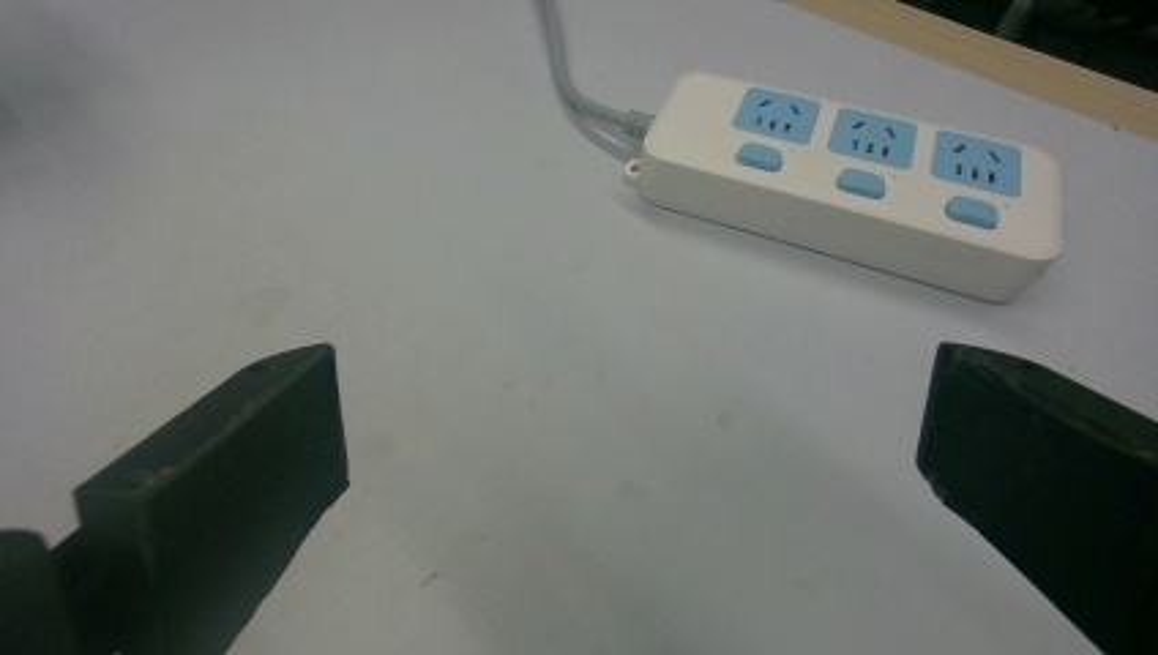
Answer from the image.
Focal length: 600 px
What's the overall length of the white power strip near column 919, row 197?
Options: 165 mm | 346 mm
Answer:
165 mm
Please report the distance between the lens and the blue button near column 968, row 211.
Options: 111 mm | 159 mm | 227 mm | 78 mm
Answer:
227 mm
